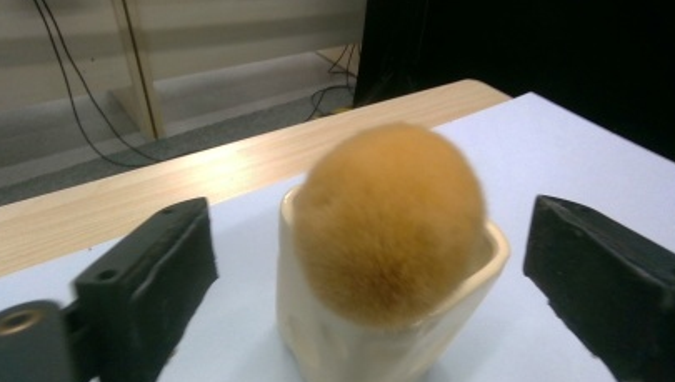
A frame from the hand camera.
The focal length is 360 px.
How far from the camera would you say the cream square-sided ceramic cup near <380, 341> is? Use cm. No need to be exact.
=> about 13 centimeters
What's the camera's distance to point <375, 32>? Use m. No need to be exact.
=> about 1.30 meters
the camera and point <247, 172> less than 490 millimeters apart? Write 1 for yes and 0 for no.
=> 1
